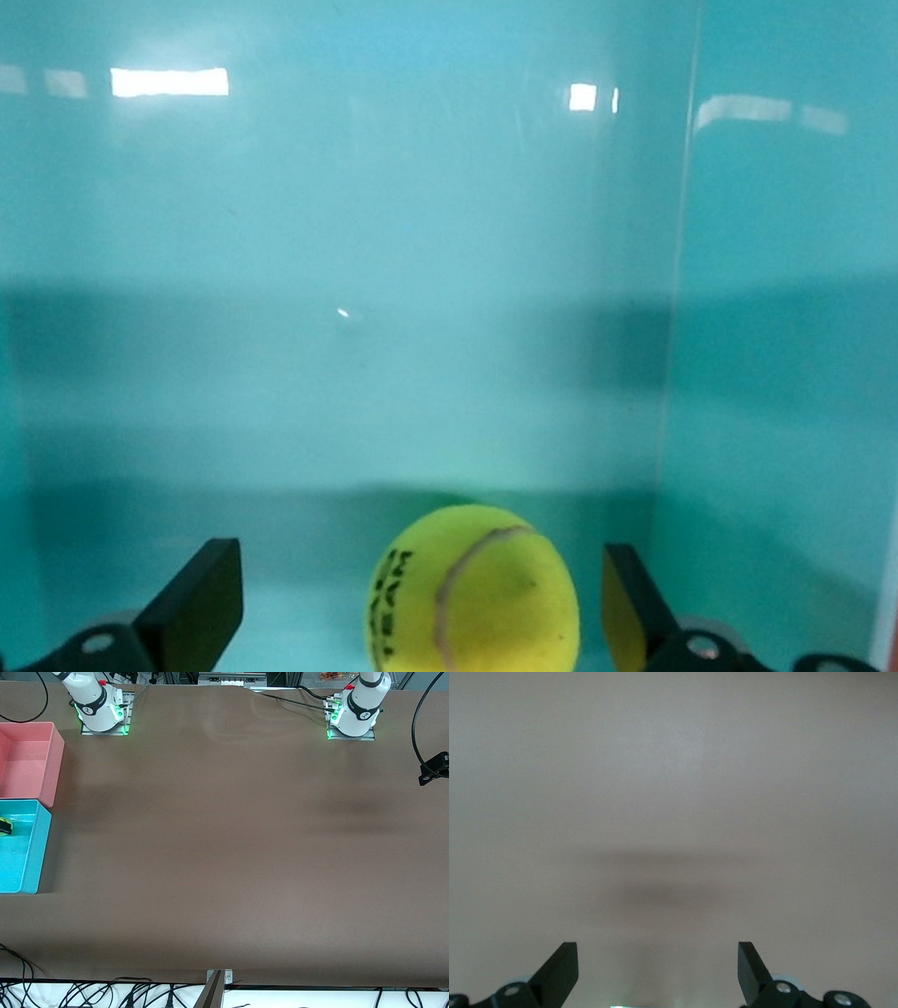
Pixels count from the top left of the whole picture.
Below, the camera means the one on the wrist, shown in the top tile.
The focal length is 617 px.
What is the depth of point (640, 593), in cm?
12.3
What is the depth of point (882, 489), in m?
0.132
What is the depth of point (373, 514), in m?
0.211
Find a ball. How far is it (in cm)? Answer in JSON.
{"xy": [469, 605], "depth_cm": 16.5}
